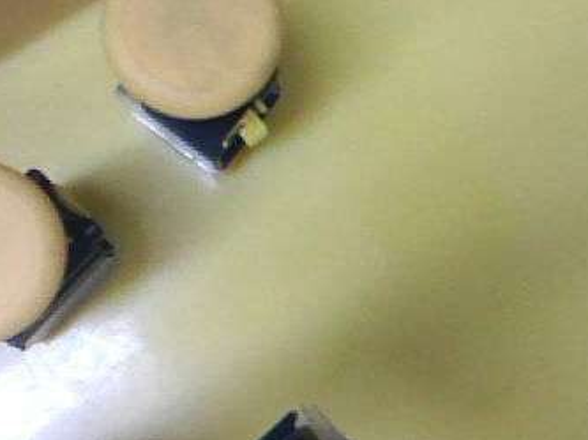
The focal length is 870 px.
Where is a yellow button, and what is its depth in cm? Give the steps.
Location: (191, 16)
Edges: (105, 27), (281, 27)
Size in the image = 281 - 105 = 176 px
Actual size: about 3.8 cm
Depth = focal length * actual size / size in the image = 870 * 3.8 / 176 = 18.8 cm
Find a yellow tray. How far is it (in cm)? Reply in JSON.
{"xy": [528, 237], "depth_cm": 26.2}
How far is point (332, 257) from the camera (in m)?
0.260
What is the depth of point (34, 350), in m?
0.254
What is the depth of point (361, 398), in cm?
25.8
